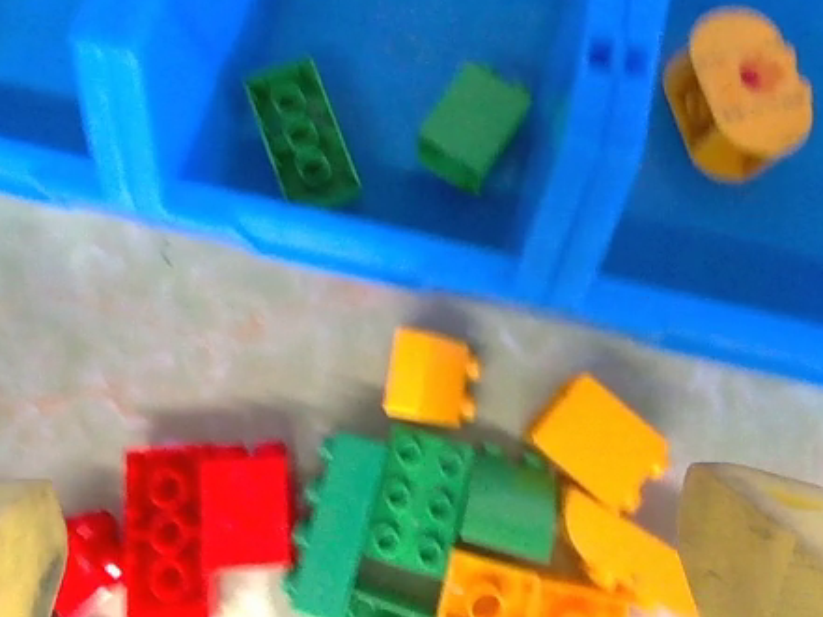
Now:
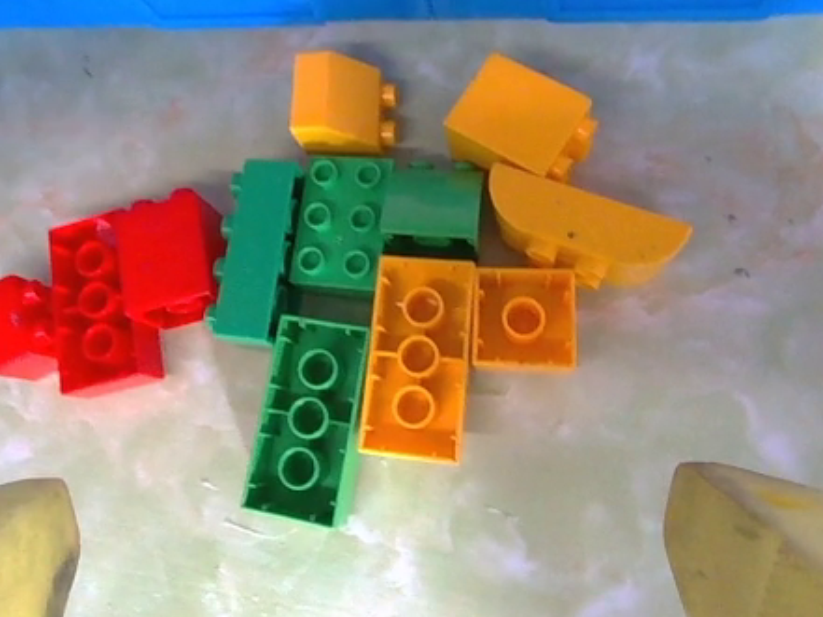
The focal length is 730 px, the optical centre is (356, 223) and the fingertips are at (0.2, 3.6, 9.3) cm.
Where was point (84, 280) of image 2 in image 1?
[157, 509]
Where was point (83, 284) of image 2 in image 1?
[154, 512]
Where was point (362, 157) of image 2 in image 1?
[443, 436]
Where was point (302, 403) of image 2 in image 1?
out of view
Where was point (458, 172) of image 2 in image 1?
[531, 474]
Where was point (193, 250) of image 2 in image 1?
[277, 514]
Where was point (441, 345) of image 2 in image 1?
out of view
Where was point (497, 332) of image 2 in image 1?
out of view
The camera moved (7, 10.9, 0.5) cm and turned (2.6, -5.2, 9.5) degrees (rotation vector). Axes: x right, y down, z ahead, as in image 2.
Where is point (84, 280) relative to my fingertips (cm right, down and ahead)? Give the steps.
Same point in image 1: (157, 509)
Lens distortion: small
Without the rotation = (157, 509) rotated by (-2.6, 5.2, -9.5) degrees = (275, 566)
Shift in y = 566 − 280 = 286 px
Pixels from centre = 566 − 223 = 343 px
Depth = (focal length × move down − pixels from centre × move ahead) ÷ shift = (730 × 10.9 − 343 × 0.5) ÷ 286 = (7957 − 171.5) ÷ 286 = 7785.5 ÷ 286 = 27.2 cm
Right of the camera = (x − centre x) × depth ÷ focal length = (84 − 356) × 27.2 ÷ 730 = -10.1 cm
Down from the camera = (y − centre y) × depth ÷ focal length = (280 − 223) × 27.2 ÷ 730 = 2.1 cm
Offset = (right, down, depth) − fingertips = (-10.1, 2.1, 27.2) − (0.2, 3.6, 9.3) = (-10.3, -1.5, 17.9) cm
Is that point where the fingertips would close? no
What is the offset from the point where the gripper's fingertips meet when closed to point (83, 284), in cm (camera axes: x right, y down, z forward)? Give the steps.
Same point in image 1: (154, 512)
Lens distortion: small
Without the rotation = (154, 512) rotated by (-2.6, 5.2, -9.5) degrees = (273, 570)
Shift in y = 570 − 284 = 286 px
Pixels from centre = 570 − 223 = 347 px
Depth = (focal length × move down − pixels from centre × move ahead) ÷ shift = (730 × 10.9 − 347 × 0.5) ÷ 286 = (7957 − 173.5) ÷ 286 = 7783.5 ÷ 286 = 27.2 cm
Right of the camera = (x − centre x) × depth ÷ focal length = (83 − 356) × 27.2 ÷ 730 = -10.2 cm
Down from the camera = (y − centre y) × depth ÷ focal length = (284 − 223) × 27.2 ÷ 730 = 2.3 cm
Offset = (right, down, depth) − fingertips = (-10.2, 2.3, 27.2) − (0.2, 3.6, 9.3) = (-10.4, -1.3, 17.9) cm
Is that point where the fingertips would close? no
